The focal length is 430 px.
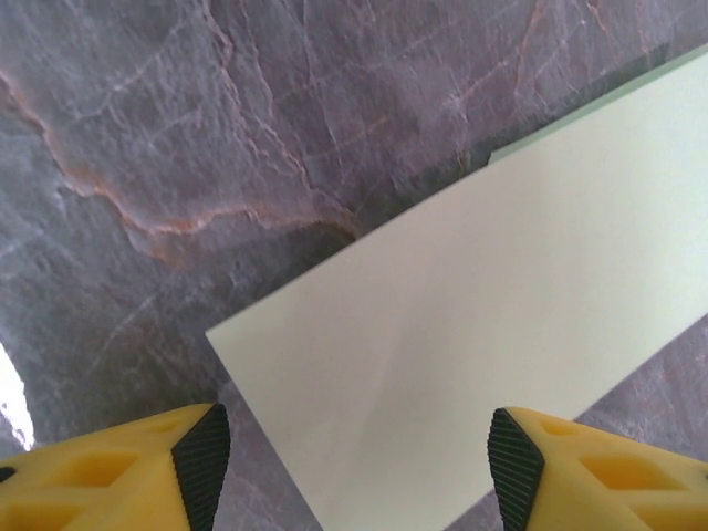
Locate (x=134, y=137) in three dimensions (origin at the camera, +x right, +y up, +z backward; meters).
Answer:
(-0.042, 0.024, -0.081)

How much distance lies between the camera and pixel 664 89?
5.31 inches

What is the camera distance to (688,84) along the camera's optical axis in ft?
0.456

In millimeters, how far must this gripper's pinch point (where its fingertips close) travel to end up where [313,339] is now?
22

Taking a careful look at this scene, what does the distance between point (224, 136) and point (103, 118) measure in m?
0.021

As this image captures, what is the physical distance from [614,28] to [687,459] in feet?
0.391

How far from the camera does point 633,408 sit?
0.592ft

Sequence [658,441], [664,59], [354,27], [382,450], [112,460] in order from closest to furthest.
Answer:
[112,460] < [354,27] < [382,450] < [664,59] < [658,441]

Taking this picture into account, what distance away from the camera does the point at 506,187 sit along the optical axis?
0.116 meters

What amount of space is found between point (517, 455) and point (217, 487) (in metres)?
0.060

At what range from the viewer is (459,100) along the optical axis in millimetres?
110

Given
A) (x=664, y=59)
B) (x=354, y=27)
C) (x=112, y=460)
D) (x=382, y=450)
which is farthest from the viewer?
(x=664, y=59)

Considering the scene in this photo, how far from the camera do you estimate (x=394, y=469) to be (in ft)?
0.388

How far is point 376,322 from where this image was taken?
10.7 centimetres

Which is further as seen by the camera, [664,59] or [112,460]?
[664,59]

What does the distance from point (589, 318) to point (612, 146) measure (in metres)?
0.054

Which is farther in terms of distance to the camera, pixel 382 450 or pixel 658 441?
pixel 658 441

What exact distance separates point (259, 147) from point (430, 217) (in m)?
0.045

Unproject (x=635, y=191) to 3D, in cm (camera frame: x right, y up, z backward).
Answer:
(8.8, 2.2, -13.7)

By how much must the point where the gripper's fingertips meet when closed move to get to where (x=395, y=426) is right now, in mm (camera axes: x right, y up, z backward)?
(9, -9, -22)

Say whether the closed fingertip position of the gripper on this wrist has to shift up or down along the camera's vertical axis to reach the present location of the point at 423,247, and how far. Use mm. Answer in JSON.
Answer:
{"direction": "up", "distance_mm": 39}

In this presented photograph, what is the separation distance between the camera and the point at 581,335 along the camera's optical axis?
13.9 centimetres

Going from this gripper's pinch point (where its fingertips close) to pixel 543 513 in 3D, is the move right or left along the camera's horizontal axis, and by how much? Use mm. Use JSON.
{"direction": "right", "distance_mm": 29}

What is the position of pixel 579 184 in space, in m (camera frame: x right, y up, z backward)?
(0.065, 0.023, -0.126)

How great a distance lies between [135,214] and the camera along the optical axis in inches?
3.32

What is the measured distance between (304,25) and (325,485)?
0.109 metres

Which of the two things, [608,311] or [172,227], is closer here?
[172,227]
